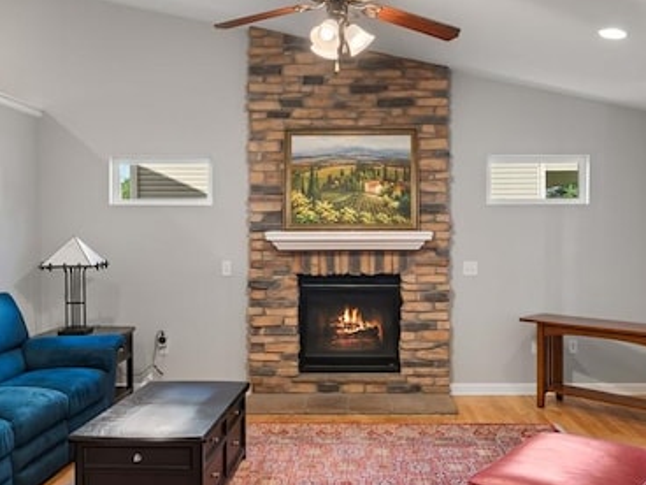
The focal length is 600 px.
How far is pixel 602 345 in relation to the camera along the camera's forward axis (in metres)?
5.13

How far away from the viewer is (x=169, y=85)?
17.5 ft

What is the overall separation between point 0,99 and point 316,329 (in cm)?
315

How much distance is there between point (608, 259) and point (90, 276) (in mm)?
4553

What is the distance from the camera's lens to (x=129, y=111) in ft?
17.6

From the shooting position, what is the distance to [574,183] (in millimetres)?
5212

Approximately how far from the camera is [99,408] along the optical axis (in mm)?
4159

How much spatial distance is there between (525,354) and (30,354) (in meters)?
3.94

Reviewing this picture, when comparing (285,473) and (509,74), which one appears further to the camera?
(509,74)

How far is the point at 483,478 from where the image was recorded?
7.78ft

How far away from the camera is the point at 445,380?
5.18 metres

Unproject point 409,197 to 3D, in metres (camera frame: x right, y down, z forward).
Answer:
(0.76, -0.39, 5.20)

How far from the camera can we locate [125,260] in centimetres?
537

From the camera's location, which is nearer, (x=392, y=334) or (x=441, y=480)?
(x=441, y=480)

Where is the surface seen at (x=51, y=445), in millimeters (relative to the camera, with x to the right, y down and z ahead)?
(-1568, 1177, 3547)

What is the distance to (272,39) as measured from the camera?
5247 millimetres

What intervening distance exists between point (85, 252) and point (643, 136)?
4.79 meters

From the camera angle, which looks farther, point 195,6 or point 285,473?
point 195,6

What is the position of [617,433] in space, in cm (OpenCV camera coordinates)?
(208, 135, 414)

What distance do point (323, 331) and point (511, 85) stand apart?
8.90 ft

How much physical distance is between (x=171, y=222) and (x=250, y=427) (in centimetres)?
197
